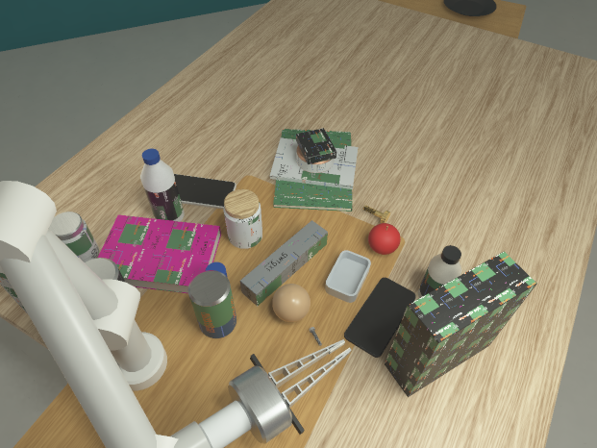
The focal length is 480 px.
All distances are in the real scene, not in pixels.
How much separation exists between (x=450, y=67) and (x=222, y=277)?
959 mm

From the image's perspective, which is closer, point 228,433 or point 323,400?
point 228,433

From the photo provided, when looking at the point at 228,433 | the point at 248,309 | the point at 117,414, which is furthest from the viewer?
the point at 248,309

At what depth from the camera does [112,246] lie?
0.91 metres

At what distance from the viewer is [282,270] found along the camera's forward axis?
2.821 ft

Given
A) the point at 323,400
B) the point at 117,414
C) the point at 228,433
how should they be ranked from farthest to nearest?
the point at 323,400, the point at 228,433, the point at 117,414

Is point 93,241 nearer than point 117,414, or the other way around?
point 117,414

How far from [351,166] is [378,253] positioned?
0.767 feet

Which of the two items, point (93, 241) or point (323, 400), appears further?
point (93, 241)

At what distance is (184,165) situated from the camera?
3.565 ft

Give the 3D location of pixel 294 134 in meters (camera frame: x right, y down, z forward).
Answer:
(-0.009, -0.216, 1.143)

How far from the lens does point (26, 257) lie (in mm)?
482

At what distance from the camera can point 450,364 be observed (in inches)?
29.68

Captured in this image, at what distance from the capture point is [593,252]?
1971mm

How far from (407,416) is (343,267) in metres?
0.29

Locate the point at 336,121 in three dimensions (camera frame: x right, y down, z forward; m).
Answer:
(0.096, -0.256, 1.190)

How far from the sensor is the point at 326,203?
1007 millimetres

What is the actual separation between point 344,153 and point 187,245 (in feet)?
1.37

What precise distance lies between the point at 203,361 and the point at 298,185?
429 mm

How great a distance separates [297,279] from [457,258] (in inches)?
11.57

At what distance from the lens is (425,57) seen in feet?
4.51

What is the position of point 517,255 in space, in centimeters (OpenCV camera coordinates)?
(43.4, 6.2, 94.1)

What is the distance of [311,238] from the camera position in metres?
0.91
